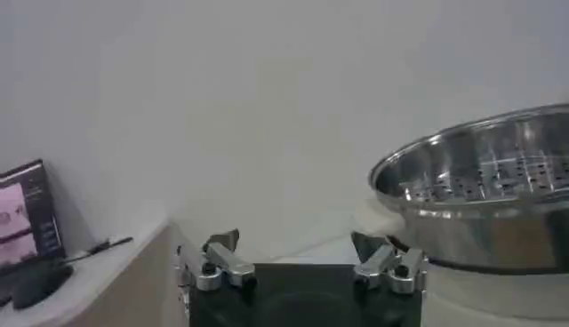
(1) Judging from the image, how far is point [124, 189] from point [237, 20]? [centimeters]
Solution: 50.4 centimeters
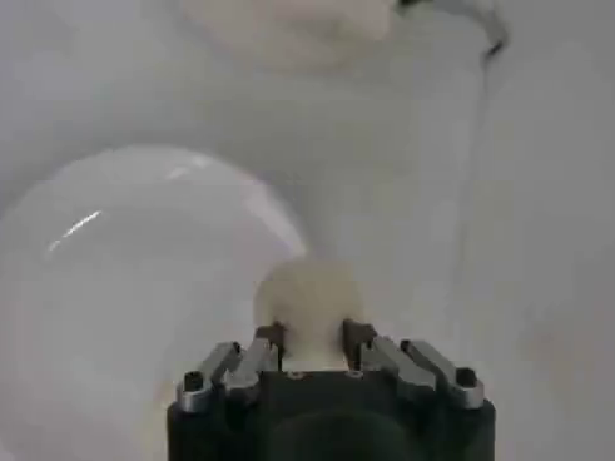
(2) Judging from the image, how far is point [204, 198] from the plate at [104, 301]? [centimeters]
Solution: 13.0 centimeters
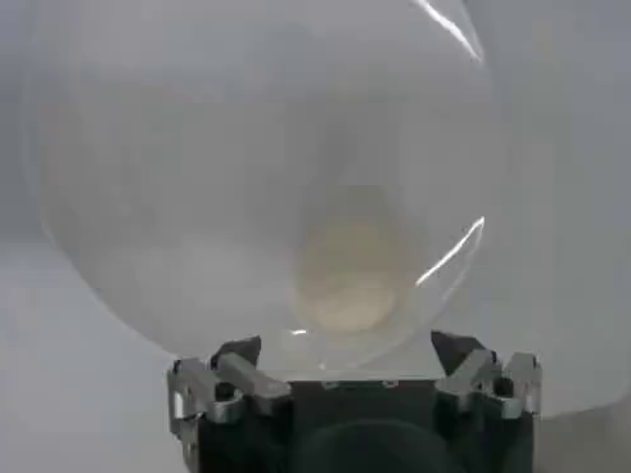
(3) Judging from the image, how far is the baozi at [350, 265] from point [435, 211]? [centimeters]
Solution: 8.0 centimeters
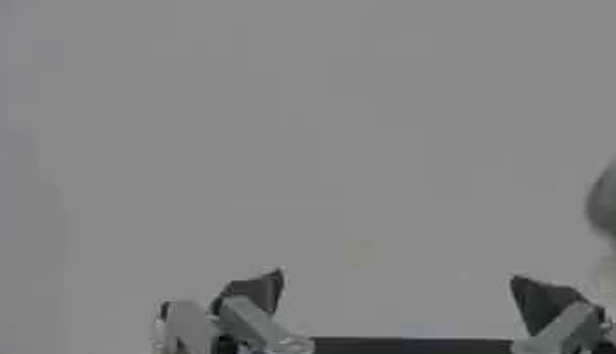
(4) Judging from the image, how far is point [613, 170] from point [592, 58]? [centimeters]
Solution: 24.8 centimeters
